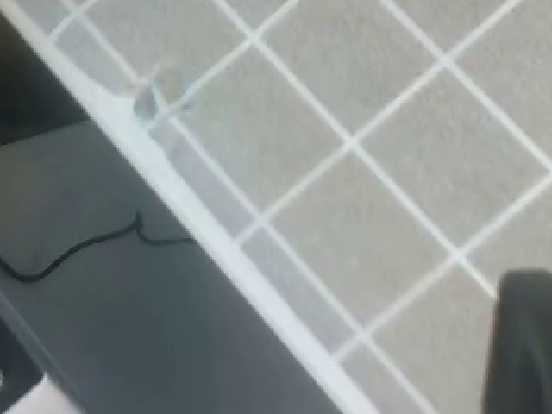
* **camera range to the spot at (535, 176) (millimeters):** 326
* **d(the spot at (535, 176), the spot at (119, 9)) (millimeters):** 144
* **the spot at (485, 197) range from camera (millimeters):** 329
